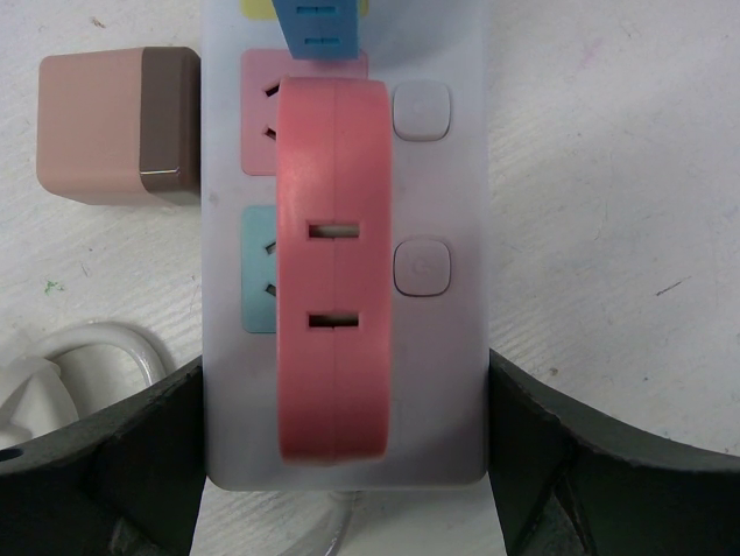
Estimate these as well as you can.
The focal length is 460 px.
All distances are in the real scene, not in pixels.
The distance of point (258,79) from point (423,33) is about 44 mm.
Depth comparison of point (203,213) and point (537,117): the farther is point (537,117).
From point (647,142) to point (203,213) it is 135 mm.
In this image, the depth of point (714,373) is roughly 142 mm.
Point (714,373) and point (185,337) are 170 mm apart.
In this image, the depth of point (647,142) is roughly 141 mm.
